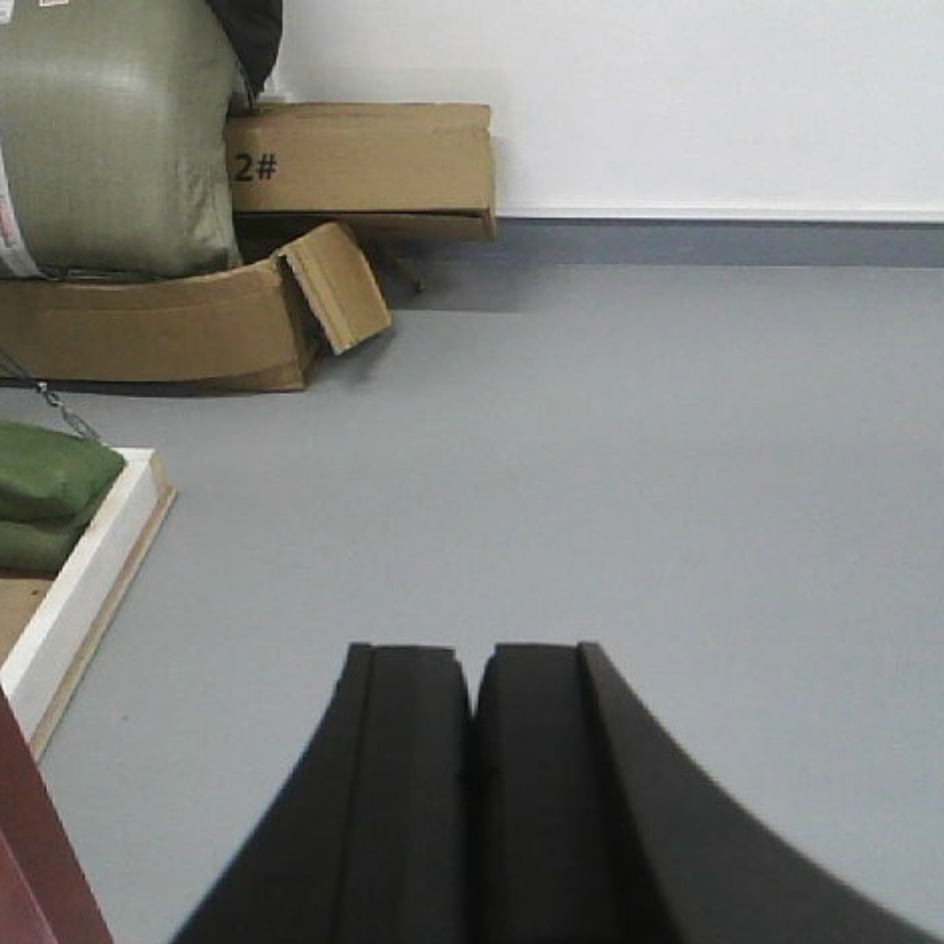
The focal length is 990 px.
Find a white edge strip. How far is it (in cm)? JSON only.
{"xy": [33, 674], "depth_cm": 121.4}
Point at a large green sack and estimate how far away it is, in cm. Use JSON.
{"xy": [113, 89], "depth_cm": 161.6}
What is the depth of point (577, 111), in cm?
208.5
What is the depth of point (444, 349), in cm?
198.2
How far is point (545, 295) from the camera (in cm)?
215.7
